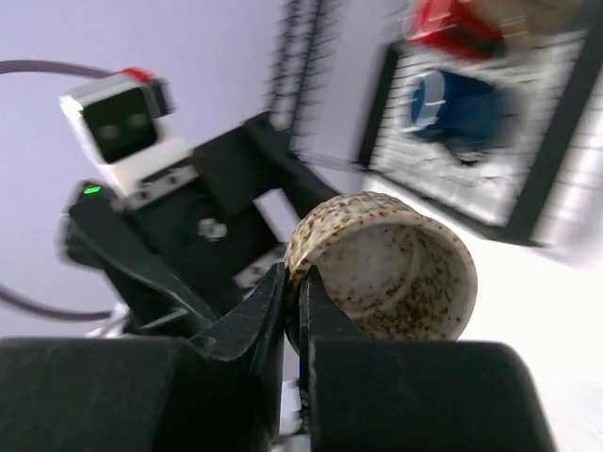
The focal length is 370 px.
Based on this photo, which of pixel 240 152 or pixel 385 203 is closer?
pixel 385 203

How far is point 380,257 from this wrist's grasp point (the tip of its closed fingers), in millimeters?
41

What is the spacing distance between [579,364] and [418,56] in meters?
0.498

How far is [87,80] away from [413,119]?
55.0 centimetres

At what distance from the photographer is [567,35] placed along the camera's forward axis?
1.231ft

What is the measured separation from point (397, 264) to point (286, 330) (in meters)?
0.078

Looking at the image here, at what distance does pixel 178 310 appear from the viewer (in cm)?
17.7

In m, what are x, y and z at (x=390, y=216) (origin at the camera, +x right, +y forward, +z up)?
(0.027, 0.123, 0.003)

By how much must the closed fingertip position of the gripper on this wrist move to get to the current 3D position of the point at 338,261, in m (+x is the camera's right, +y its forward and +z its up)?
(0.018, 0.014, 0.002)

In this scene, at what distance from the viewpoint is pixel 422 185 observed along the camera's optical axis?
1.817ft

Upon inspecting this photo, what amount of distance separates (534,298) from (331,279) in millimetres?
304

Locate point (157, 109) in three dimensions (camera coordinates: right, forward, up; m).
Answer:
(-0.095, 0.231, 0.072)

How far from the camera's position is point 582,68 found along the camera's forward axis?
0.991ft

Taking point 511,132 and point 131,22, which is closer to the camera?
point 511,132

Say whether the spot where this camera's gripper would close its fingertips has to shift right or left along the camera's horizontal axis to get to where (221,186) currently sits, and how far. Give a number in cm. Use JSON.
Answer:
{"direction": "left", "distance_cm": 5.0}

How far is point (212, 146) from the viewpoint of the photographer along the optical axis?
23.9 centimetres

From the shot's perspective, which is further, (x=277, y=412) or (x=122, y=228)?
(x=122, y=228)

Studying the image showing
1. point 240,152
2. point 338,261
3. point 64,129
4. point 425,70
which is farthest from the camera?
point 64,129

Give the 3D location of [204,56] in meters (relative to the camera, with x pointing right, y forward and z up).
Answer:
(-0.194, 0.683, 0.313)

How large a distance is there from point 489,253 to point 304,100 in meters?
0.406

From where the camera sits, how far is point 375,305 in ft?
0.571

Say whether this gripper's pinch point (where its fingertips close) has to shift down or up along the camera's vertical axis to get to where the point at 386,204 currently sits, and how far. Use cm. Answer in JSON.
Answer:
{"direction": "up", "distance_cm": 2.5}

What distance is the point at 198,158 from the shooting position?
233 millimetres

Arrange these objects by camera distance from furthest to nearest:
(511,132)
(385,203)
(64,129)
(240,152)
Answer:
(64,129) > (511,132) > (240,152) > (385,203)

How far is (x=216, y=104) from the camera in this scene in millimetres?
711

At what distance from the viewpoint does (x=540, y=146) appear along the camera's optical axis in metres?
0.315

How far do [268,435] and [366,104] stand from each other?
26.69 inches
